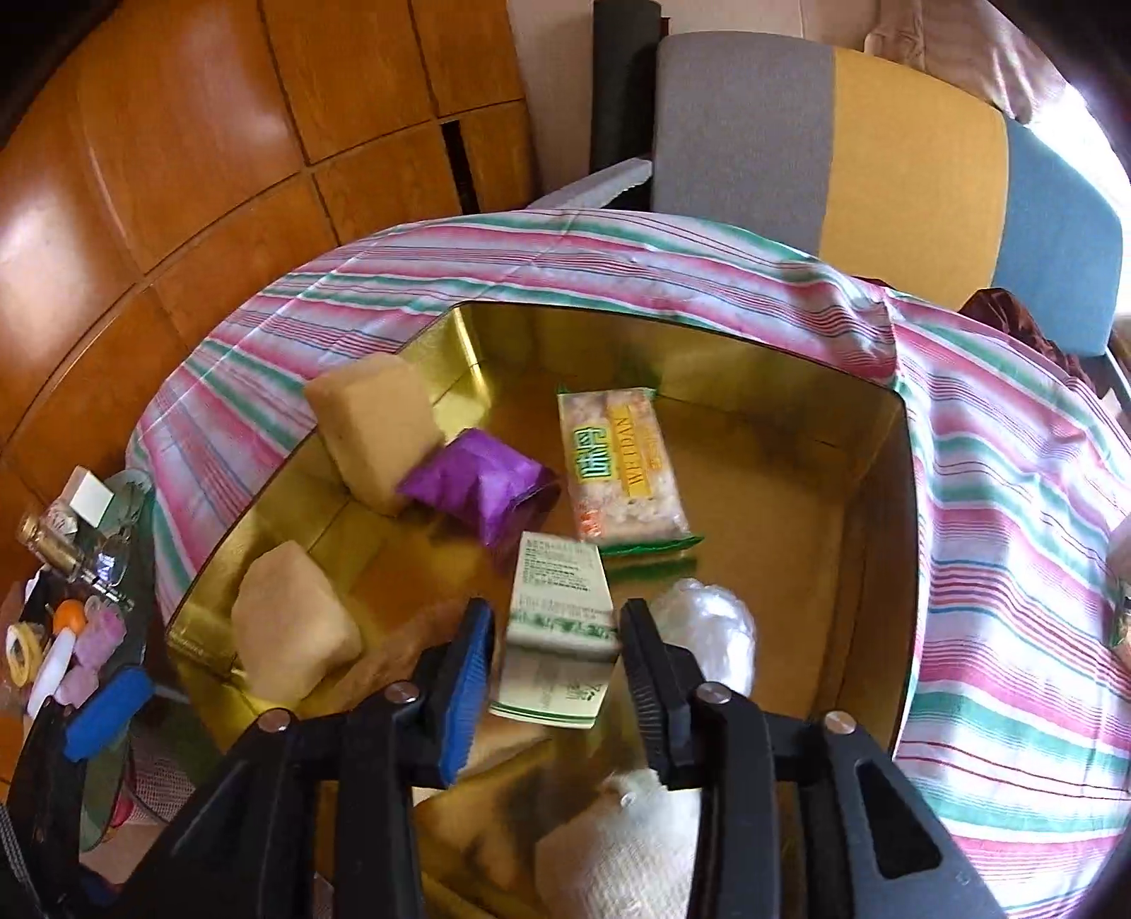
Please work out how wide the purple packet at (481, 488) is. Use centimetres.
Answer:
Approximately 4.3 cm.
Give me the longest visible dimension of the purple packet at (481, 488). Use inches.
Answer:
Approximately 2.4 in.
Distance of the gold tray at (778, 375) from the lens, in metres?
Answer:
Approximately 0.197 m.
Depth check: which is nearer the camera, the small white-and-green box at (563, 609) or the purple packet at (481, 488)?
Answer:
The small white-and-green box.
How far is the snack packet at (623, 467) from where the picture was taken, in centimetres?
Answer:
Approximately 19.8 cm.
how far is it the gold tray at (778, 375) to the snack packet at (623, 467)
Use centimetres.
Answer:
Approximately 9.7 cm.
